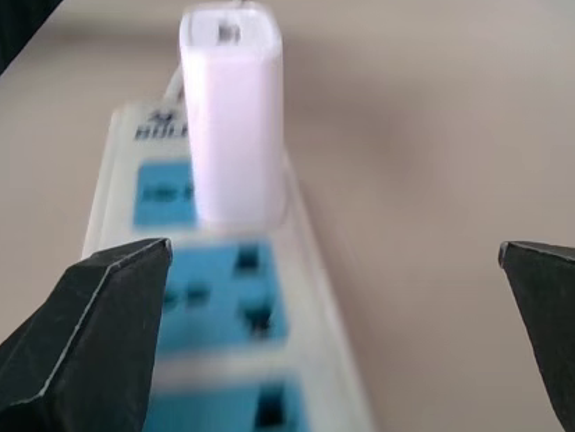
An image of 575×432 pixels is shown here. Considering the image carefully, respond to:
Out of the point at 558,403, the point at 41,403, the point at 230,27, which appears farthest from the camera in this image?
the point at 230,27

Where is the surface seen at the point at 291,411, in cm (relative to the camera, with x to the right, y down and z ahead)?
(0.1, 4.0, 11.3)

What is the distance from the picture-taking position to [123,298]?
0.255 ft

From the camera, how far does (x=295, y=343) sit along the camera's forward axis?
12.6cm

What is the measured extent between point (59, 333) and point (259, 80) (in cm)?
8.5

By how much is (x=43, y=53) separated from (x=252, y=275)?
25.2 centimetres

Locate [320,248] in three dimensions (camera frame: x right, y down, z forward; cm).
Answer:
(1.1, 1.0, 17.4)

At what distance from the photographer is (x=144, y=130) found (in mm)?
201

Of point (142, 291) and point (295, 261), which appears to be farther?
point (295, 261)

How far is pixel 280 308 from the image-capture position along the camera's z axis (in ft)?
0.441

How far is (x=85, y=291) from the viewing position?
0.072 m

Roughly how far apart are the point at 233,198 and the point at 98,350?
0.283ft

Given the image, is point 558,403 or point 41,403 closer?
point 41,403

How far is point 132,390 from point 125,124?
0.480 feet

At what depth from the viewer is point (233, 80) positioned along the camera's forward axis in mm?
132

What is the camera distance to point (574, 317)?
8.1 centimetres

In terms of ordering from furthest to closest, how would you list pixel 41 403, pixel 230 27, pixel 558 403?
1. pixel 230 27
2. pixel 558 403
3. pixel 41 403

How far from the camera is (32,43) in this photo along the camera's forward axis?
13.26 inches

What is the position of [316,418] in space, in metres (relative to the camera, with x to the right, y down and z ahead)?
(0.006, 0.041, 0.112)

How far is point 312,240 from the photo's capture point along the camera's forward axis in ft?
0.548

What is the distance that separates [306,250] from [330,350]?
4.0cm

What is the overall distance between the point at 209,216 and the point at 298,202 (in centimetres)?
3.7
